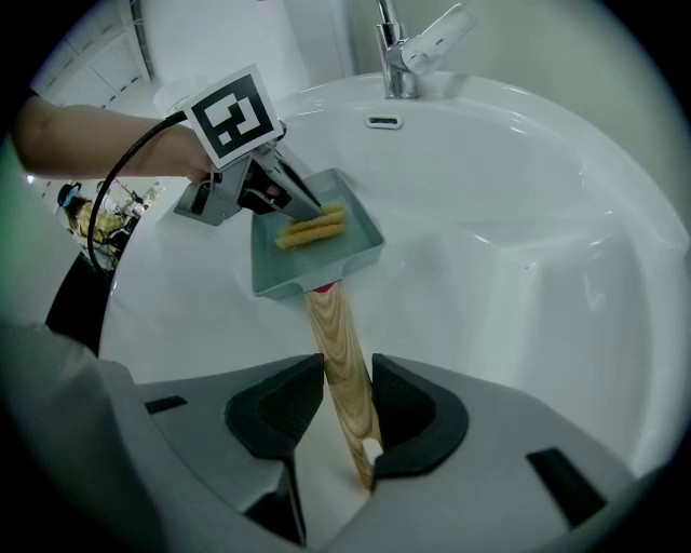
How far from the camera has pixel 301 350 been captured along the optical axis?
0.170m

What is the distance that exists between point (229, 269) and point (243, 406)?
0.267 m

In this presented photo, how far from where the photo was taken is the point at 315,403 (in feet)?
0.319

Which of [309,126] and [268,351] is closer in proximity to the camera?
[268,351]

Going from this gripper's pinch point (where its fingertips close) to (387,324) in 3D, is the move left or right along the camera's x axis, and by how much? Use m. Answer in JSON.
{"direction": "right", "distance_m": 0.049}

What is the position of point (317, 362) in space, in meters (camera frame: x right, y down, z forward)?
(-0.019, 0.058, 0.100)

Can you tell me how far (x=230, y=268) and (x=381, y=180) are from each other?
28.6 cm

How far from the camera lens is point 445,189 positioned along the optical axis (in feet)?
0.559

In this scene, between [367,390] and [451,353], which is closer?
[367,390]

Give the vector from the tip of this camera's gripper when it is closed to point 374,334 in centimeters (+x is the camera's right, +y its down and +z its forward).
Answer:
(3.5, 0.8, 5.5)

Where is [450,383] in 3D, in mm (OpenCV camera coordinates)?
(49, 51, 61)

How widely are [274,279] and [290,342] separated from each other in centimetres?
9.0

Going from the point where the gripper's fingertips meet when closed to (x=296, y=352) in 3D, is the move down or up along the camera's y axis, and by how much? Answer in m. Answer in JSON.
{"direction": "down", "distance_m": 0.034}

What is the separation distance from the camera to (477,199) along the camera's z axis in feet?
0.489

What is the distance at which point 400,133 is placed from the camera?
6.29 inches

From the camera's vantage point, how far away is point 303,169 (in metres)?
0.314

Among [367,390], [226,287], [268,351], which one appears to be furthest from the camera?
[226,287]

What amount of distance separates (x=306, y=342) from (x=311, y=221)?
0.152 m

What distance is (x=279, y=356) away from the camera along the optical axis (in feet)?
0.560

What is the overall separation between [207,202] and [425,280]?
0.262 metres

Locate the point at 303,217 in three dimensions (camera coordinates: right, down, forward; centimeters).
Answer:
(-5.6, -7.5, 20.3)

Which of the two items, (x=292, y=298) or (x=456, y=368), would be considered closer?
(x=456, y=368)

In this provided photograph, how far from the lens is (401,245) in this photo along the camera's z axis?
0.204 metres

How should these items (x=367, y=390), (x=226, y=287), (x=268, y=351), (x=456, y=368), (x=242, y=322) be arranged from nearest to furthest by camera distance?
1. (x=367, y=390)
2. (x=456, y=368)
3. (x=268, y=351)
4. (x=242, y=322)
5. (x=226, y=287)

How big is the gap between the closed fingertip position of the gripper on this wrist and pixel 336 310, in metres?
0.038

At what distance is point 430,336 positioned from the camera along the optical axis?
145mm

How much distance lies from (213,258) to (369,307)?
0.311 meters
